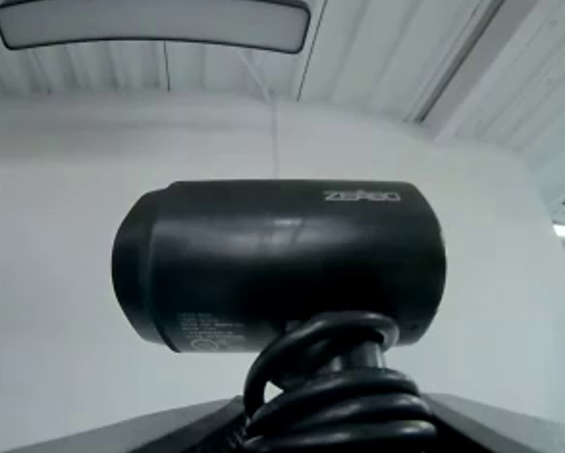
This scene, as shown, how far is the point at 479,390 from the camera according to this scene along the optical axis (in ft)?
3.083

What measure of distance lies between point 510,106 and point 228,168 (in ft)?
6.001

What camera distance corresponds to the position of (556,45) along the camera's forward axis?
1.084m

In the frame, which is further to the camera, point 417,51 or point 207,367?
point 417,51

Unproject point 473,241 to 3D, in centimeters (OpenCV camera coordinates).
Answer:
(98.3, 6.7, 129.9)

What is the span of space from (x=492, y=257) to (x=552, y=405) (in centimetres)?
88.8

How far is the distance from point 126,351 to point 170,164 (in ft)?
2.426

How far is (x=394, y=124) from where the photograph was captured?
5.231 ft

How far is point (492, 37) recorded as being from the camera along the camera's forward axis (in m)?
1.073

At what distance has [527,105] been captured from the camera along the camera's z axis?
1485 millimetres

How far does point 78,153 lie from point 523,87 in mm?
2452

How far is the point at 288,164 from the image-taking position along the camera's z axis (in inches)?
51.55

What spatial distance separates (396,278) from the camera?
0.332 ft

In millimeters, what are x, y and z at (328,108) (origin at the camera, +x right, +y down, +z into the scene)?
(238, -653, 1544)

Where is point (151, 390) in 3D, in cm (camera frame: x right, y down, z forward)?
(-43.3, 50.3, 82.7)

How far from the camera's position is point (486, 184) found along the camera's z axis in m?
1.538

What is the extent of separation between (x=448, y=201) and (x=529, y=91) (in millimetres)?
1029

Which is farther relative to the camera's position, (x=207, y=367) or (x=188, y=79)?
(x=188, y=79)

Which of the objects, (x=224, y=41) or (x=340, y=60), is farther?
(x=340, y=60)

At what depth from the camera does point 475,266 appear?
1.228m

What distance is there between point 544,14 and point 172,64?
1.738 metres
